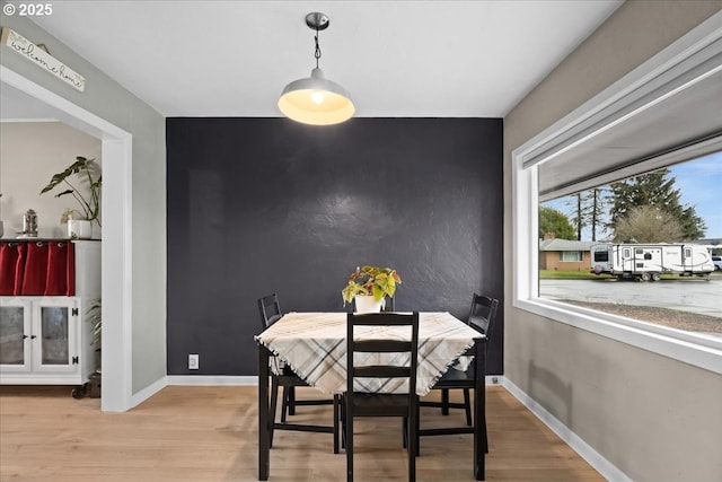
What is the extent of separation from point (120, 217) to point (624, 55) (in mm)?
3679

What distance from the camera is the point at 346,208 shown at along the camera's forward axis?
4250 mm

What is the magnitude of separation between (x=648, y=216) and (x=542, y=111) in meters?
1.29

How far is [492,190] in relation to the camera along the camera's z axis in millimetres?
4242

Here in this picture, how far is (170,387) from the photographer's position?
13.5ft

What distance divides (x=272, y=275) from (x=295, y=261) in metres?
0.26

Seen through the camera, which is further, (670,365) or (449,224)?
(449,224)

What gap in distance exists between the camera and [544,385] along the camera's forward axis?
3.28m

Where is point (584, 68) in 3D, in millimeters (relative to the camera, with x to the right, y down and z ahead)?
(1410, -1086, 2703)

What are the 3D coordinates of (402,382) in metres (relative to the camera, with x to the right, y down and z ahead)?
(0.23, 0.78, 2.37)

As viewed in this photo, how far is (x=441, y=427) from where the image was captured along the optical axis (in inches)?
123

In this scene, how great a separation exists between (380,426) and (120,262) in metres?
2.44

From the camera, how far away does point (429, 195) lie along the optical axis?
13.9 feet

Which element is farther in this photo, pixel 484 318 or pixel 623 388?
pixel 484 318

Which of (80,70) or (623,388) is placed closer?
(623,388)

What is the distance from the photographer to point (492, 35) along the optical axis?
8.75ft

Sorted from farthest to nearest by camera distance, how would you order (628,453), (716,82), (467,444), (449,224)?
1. (449,224)
2. (467,444)
3. (628,453)
4. (716,82)

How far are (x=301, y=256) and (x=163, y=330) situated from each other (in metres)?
1.51

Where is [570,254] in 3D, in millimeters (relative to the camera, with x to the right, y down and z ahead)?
(1609, 104, 3301)

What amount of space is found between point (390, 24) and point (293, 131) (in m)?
1.93

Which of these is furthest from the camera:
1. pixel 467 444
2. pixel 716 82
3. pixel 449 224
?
pixel 449 224

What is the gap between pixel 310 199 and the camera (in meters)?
4.25

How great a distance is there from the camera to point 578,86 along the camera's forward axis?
2.79 meters
